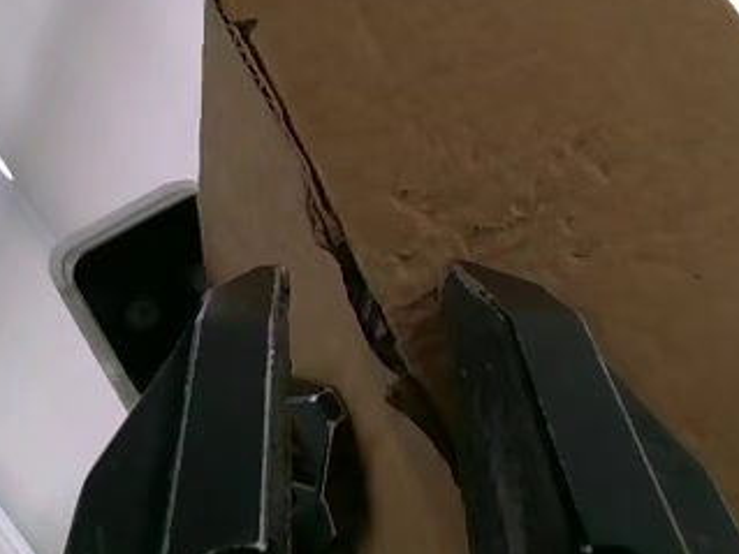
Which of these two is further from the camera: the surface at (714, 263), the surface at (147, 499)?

The surface at (714, 263)

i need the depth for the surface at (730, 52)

12.5 centimetres

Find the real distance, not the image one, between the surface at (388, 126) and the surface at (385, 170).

0.6 centimetres

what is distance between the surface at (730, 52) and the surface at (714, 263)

3.4 centimetres

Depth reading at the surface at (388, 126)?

11.2 centimetres

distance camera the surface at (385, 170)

10.9 centimetres

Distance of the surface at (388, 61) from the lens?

11.5 centimetres

